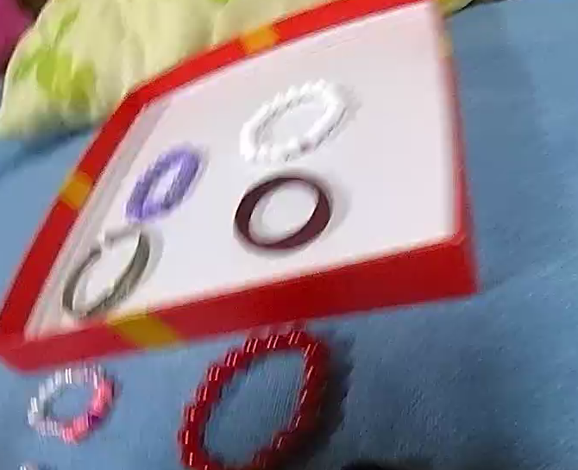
excess range of the spot at [69, 264] relative to the spot at [264, 405] ... 15 centimeters
viewer distance to the spot at [195, 249] ... 27 centimeters
the spot at [555, 85] camera depth ... 25 centimeters
the spot at [173, 441] camera depth ... 19 centimeters
the spot at [349, 151]/the spot at [271, 309] farther from lens ... The spot at [349, 151]
true distance the spot at [349, 151] to the spot at [555, 85] ... 11 centimeters
Euclidean the spot at [271, 309]–the spot at [195, 249] ... 8 centimeters
